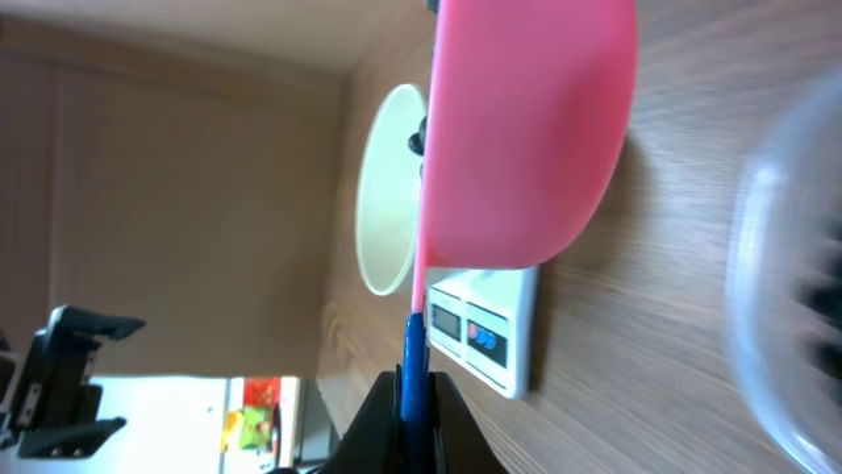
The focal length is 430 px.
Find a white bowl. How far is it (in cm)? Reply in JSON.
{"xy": [390, 173], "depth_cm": 41.5}
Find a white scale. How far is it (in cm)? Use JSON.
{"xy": [480, 303], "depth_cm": 34.7}
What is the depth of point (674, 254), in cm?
22.0
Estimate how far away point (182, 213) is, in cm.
96.8
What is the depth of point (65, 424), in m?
0.397
